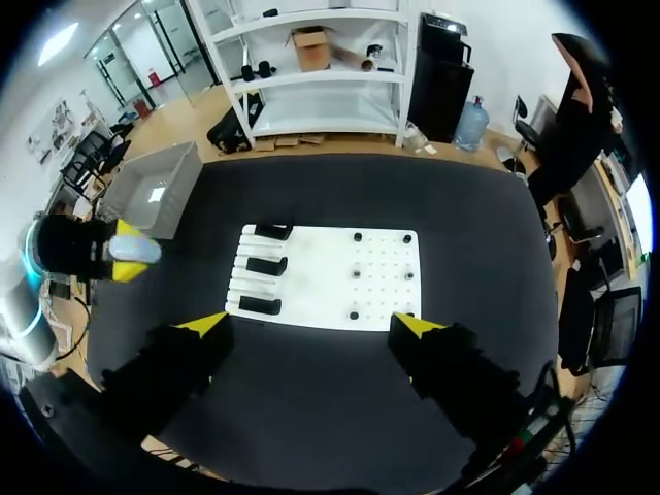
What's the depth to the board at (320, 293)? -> Around 12.2 inches.
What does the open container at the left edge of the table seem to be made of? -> Grey plastic
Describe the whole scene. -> A dark table holds a white board with rows of holes and several black pieces on it, with a grey bin at the table's left edge. Black gripper parts with yellow tips reach in from the lower part of the view, and part of a white robot arm with glowing blue rings is at the left. Behind the table are white shelves, a large water bottle and office chairs in a bright room.
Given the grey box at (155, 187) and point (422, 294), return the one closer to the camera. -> Point (422, 294).
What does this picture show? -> It shows a wide-angle view of a dark worktable in an office-like room, with a white board on it and gripper fingers with yellow tips around it.
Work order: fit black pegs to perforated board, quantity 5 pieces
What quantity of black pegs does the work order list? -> The work order lists 5 pieces.
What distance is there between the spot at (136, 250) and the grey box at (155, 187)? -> Around 19.6 inches.
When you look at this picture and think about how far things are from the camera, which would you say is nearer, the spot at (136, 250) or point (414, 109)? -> The spot at (136, 250).
